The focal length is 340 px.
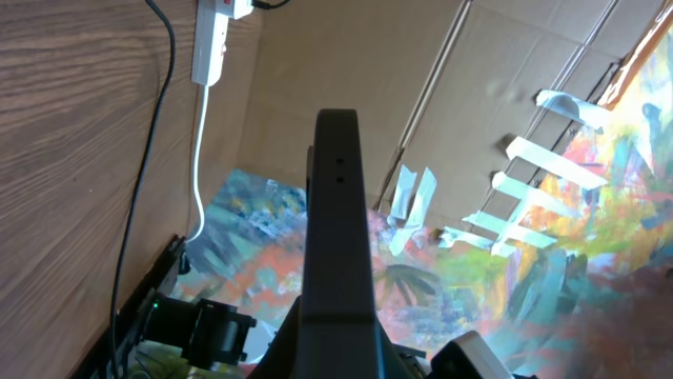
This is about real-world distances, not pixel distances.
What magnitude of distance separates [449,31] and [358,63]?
227 millimetres

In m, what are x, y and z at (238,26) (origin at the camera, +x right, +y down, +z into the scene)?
(-0.183, -0.299, 0.624)

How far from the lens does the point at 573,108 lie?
0.881m

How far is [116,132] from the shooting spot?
33.1cm

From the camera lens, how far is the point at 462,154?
95.7cm

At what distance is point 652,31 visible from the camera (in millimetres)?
786

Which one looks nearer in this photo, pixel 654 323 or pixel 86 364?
pixel 86 364

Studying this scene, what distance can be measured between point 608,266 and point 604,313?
240 mm

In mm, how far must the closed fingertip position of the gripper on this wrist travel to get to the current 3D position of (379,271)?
1136

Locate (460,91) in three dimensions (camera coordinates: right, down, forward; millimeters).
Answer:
(313, -252, 870)

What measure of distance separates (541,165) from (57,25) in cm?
106.9

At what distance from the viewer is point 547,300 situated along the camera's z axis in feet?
4.079

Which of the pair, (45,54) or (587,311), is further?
(587,311)

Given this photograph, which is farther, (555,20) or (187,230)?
(555,20)

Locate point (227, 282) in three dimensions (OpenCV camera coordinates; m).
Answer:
(-0.391, 0.329, 1.214)

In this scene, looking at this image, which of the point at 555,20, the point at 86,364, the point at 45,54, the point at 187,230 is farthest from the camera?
the point at 555,20

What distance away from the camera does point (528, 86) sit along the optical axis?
2.820 feet

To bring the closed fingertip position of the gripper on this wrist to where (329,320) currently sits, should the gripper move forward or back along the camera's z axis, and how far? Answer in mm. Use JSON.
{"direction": "back", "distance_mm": 26}

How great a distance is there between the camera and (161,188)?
483mm

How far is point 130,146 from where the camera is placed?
366mm

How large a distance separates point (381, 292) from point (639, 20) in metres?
1.039

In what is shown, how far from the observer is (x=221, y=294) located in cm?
124.1

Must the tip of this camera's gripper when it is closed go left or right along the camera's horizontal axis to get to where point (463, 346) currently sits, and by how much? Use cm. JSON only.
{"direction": "right", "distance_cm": 8.5}

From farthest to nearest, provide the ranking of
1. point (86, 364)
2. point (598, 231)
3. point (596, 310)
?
1. point (596, 310)
2. point (598, 231)
3. point (86, 364)

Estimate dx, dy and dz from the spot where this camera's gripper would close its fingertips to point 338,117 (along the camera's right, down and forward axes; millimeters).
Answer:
(1, -59, 25)

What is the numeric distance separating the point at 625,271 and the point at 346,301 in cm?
148.3

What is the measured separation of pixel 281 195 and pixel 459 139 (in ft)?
1.755
